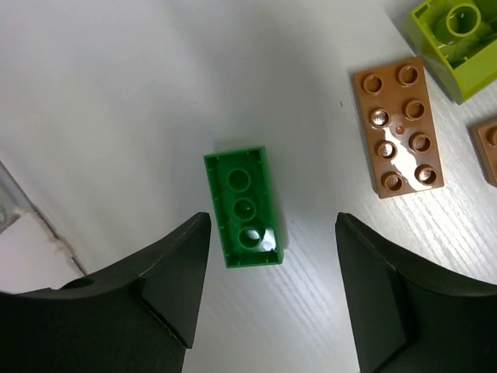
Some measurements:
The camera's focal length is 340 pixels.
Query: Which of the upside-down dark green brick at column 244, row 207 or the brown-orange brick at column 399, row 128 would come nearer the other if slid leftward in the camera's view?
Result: the brown-orange brick
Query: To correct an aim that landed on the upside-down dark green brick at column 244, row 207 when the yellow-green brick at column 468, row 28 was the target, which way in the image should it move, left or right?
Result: right
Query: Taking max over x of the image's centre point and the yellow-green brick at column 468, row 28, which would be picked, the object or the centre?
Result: the object
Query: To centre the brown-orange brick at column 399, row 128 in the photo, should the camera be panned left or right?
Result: right
